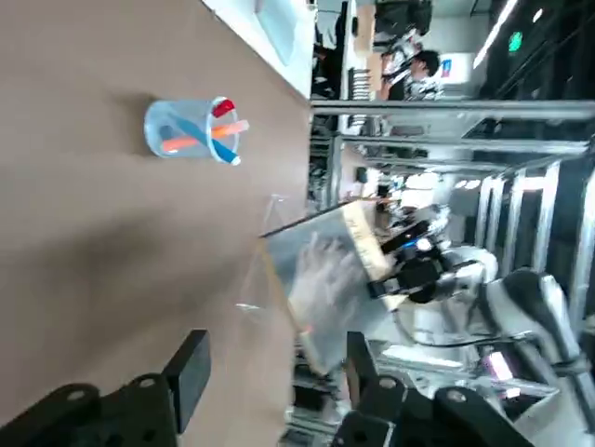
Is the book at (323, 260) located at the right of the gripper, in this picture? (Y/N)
Y
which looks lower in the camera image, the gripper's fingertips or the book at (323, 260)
the gripper's fingertips
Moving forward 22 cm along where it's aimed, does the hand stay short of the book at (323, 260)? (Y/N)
Y
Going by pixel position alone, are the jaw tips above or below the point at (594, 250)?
below
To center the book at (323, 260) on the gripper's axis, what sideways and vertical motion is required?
right by 3.8 cm / down by 4.6 cm
